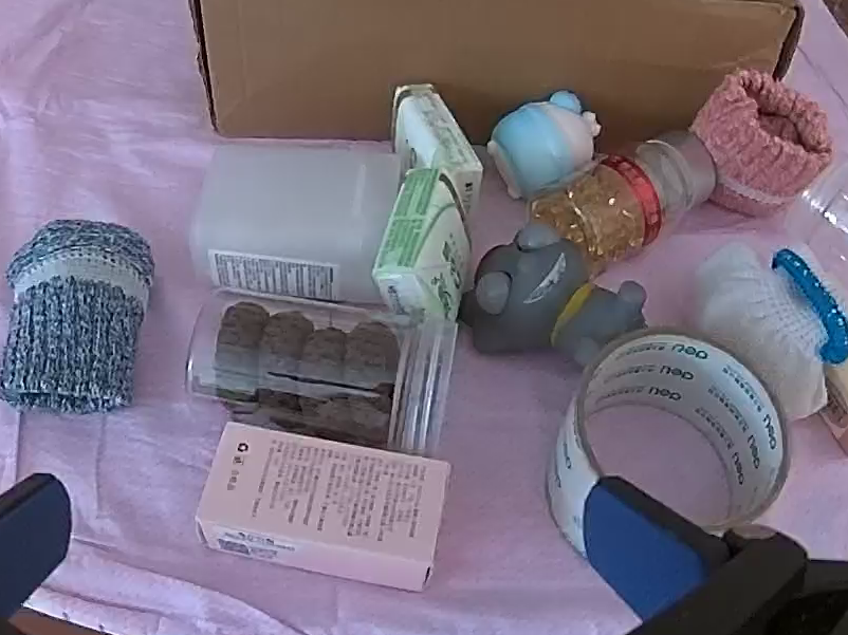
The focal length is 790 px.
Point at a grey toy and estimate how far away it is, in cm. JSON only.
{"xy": [539, 295], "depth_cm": 28.8}
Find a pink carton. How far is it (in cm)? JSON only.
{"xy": [328, 503], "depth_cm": 24.6}
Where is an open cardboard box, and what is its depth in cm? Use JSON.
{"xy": [486, 52], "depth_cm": 34.1}
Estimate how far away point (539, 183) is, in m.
0.344
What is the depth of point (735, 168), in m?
0.328
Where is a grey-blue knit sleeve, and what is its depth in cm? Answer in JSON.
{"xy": [79, 327], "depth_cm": 28.6}
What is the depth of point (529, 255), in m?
0.295
